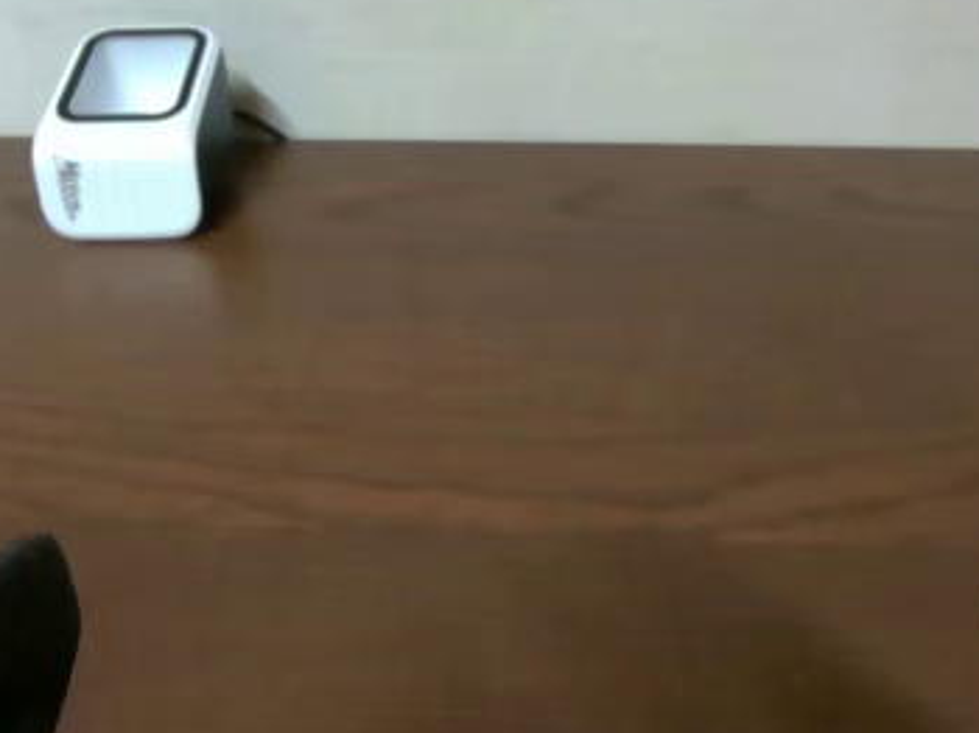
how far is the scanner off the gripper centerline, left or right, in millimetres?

202 to the left

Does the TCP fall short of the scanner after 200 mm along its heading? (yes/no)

yes

